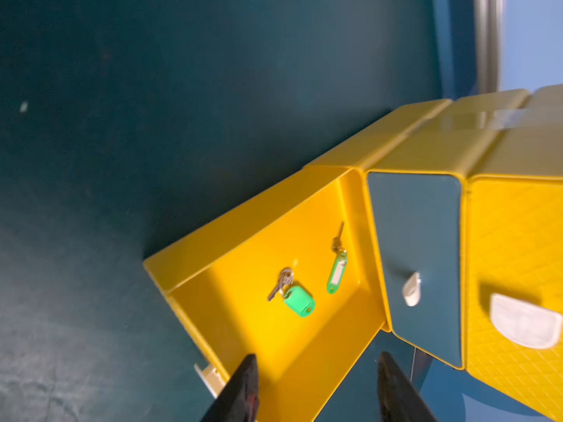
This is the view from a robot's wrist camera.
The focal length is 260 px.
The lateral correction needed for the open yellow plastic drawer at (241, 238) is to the left.
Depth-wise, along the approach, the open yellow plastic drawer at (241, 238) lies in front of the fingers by 7 centimetres.
